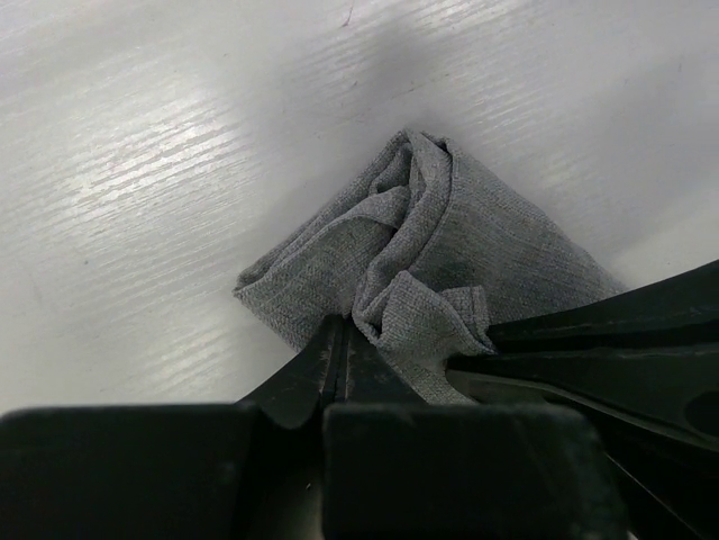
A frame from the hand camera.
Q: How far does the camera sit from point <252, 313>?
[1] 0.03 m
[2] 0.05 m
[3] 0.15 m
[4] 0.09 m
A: [3] 0.15 m
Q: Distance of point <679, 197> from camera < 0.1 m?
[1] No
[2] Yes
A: [1] No
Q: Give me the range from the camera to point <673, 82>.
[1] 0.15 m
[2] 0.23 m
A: [1] 0.15 m
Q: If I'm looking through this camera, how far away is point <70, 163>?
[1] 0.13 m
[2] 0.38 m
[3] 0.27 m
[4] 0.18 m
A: [1] 0.13 m
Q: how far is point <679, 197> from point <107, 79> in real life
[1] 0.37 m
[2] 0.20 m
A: [2] 0.20 m
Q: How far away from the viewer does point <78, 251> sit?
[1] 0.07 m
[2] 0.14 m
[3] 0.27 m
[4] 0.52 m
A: [2] 0.14 m
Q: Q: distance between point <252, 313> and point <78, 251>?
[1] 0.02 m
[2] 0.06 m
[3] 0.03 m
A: [2] 0.06 m
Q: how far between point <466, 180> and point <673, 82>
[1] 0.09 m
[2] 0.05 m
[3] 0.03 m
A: [1] 0.09 m
